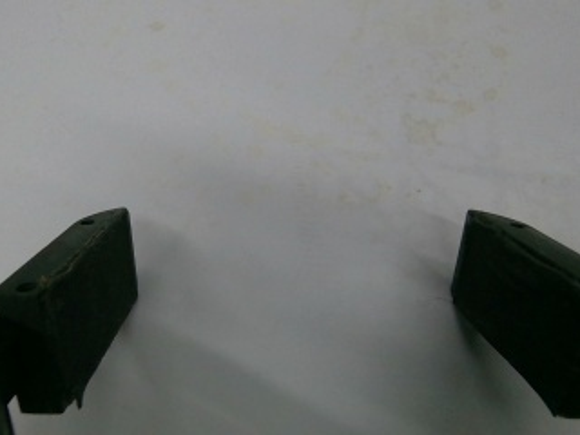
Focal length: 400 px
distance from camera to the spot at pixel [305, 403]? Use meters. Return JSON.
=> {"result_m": 0.101}
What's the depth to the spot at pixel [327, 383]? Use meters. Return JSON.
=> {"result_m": 0.103}
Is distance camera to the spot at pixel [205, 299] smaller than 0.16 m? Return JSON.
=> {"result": true}
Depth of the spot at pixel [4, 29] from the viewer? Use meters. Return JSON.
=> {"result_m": 0.143}
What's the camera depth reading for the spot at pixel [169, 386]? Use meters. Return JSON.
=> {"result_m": 0.100}
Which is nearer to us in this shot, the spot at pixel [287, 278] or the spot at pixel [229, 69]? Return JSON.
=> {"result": "spot at pixel [287, 278]"}
